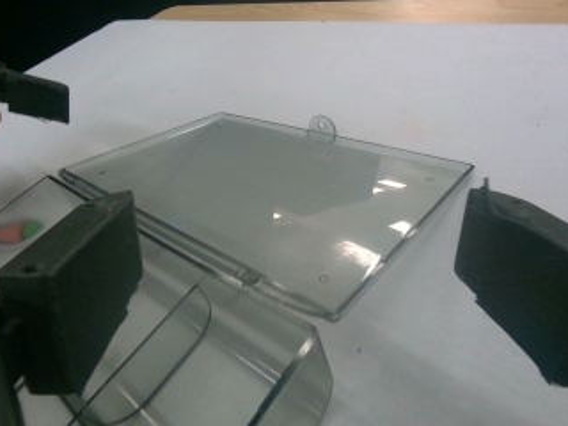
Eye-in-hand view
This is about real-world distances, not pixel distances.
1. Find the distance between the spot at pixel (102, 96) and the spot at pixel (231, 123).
185 mm
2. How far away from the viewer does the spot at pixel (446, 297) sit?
152 mm
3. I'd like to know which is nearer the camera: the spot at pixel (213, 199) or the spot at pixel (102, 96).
The spot at pixel (213, 199)
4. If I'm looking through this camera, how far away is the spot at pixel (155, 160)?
274 mm
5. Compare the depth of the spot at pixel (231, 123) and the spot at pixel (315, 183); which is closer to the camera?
The spot at pixel (315, 183)
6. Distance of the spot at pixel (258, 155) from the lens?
249 mm
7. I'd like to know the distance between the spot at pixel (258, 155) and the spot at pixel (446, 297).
144 mm
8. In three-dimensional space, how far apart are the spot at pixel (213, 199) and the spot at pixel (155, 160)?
75 mm
